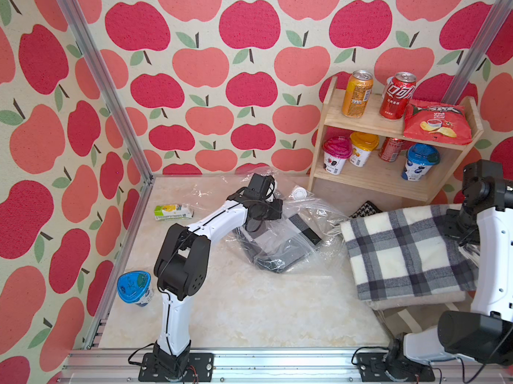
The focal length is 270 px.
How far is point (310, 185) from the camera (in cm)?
99.6
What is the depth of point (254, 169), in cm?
123.0
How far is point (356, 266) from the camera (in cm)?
85.4
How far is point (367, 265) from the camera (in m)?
0.840
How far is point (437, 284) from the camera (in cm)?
72.3
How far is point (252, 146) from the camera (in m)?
1.153
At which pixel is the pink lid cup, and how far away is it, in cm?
(336, 149), 86.8 cm
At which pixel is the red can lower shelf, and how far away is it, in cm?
(390, 149), 93.0 cm
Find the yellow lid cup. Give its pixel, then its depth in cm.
(362, 144), 89.5 cm
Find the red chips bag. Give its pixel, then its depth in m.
(454, 125), 0.701 m
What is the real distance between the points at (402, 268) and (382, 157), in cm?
40.1
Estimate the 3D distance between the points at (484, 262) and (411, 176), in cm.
50.3
